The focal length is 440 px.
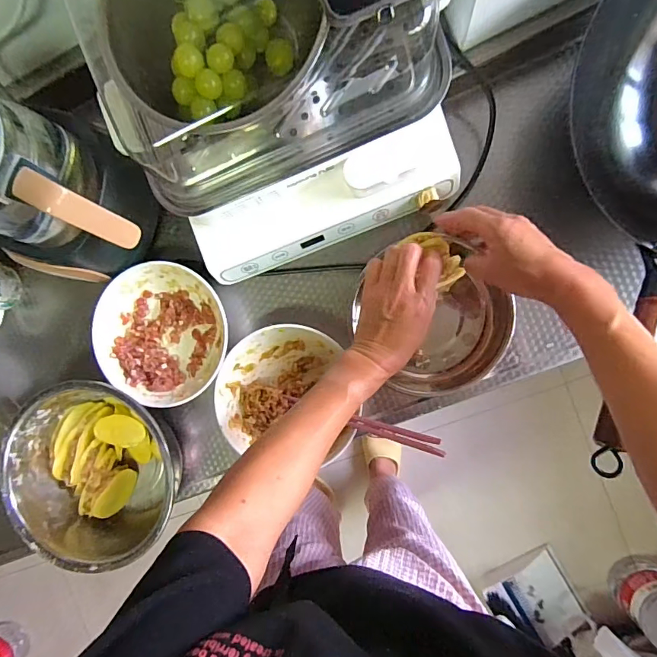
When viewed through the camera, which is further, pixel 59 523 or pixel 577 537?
pixel 577 537

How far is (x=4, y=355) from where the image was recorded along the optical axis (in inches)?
26.59

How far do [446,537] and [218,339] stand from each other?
1.20m

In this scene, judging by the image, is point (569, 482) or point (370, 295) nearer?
point (370, 295)

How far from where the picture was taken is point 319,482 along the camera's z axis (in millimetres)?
1347

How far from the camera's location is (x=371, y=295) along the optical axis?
1.595ft

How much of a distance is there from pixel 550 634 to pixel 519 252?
1.39m

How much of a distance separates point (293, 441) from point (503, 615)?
1159mm

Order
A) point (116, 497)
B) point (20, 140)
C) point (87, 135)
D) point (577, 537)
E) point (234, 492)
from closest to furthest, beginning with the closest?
point (234, 492) < point (20, 140) < point (87, 135) < point (116, 497) < point (577, 537)

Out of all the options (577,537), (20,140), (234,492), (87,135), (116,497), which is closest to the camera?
(234,492)

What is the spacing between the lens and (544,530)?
135.3 centimetres

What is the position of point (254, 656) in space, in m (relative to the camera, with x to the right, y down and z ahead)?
(-0.045, 0.201, 0.250)

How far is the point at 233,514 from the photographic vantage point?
33.8 centimetres

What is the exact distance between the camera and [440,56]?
45.1 cm

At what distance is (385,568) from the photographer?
1.904 feet

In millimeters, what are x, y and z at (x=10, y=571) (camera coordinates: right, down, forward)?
(-1236, 945, 1586)

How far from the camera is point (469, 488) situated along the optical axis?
1.43 m

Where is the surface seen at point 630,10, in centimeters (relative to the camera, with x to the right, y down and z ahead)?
(28.0, -29.2, 46.0)

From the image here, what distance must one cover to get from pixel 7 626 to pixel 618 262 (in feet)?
7.34

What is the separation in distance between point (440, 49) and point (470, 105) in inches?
6.12

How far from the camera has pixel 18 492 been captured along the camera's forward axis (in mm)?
545

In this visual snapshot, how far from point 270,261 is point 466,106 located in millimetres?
308

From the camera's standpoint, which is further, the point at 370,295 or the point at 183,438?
the point at 183,438
